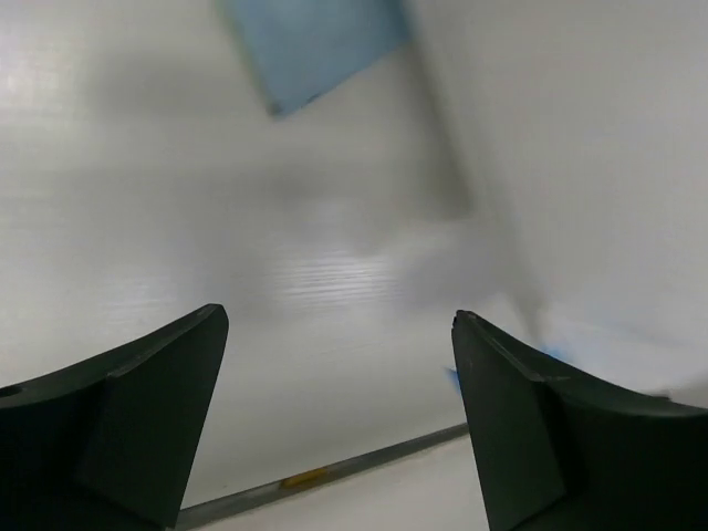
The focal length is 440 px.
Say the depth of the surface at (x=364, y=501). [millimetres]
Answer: 357
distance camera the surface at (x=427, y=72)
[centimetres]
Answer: 26.2
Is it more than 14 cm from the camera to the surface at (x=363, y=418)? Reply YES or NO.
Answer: YES
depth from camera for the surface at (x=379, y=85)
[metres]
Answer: 0.250
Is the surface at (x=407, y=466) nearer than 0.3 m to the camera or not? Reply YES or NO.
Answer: NO
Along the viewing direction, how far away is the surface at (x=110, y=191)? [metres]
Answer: 0.207
